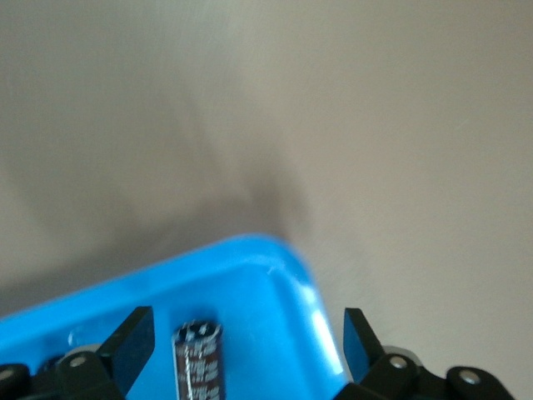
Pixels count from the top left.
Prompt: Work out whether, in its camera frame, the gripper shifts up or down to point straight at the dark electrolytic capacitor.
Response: Down.

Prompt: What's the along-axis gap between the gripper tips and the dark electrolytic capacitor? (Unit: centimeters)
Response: Approx. 1.6 cm.

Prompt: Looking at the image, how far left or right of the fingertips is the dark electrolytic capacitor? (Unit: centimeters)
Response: Left: 3.0 cm.

